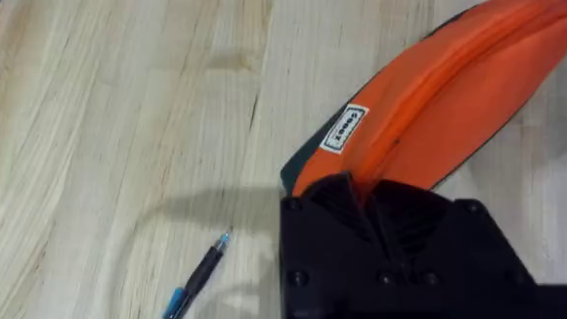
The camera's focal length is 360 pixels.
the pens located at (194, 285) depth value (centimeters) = 25
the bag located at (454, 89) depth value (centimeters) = 20
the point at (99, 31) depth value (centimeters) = 31
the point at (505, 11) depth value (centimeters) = 20
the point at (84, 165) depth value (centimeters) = 28
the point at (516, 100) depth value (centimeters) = 22
